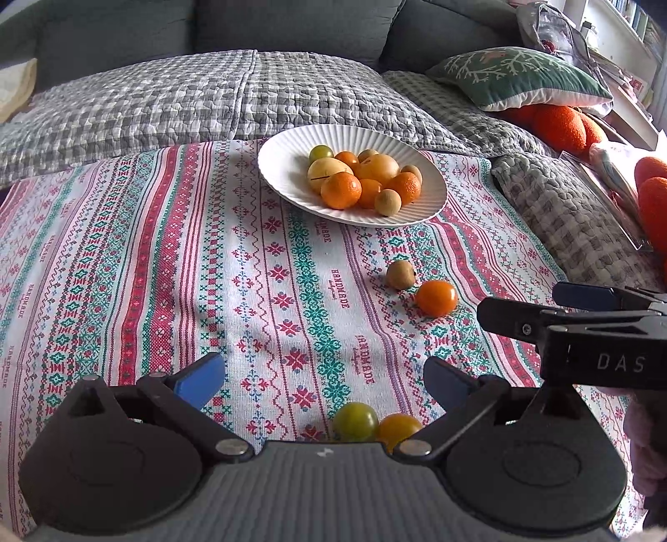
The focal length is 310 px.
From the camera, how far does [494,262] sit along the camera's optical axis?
309 mm

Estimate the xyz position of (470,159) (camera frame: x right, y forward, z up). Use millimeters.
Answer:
(222, 407, 190)

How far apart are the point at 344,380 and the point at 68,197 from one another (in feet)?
1.31

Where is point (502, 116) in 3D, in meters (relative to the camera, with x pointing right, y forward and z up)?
(0.367, 0.494, 0.348)

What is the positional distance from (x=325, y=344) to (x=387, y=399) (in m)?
0.06

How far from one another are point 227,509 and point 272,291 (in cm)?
21.2

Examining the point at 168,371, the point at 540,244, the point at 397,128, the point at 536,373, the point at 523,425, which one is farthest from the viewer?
the point at 397,128

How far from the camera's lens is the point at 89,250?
243mm

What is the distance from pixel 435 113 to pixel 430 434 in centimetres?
65.4

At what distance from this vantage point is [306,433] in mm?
180

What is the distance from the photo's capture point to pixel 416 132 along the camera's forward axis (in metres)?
0.42

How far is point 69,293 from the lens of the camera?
210 millimetres

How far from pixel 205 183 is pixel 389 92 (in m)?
0.41

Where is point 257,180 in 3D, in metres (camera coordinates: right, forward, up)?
(-0.074, 0.326, 0.116)

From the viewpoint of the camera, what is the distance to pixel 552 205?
35.1cm

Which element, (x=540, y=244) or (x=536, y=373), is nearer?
(x=536, y=373)

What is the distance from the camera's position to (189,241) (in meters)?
0.26

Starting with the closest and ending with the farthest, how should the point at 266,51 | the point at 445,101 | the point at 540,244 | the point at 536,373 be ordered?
the point at 536,373
the point at 540,244
the point at 445,101
the point at 266,51

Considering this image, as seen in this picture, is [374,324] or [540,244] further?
[540,244]

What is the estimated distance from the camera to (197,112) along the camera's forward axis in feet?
1.17

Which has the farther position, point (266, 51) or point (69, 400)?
point (266, 51)

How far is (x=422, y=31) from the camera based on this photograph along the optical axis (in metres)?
0.66
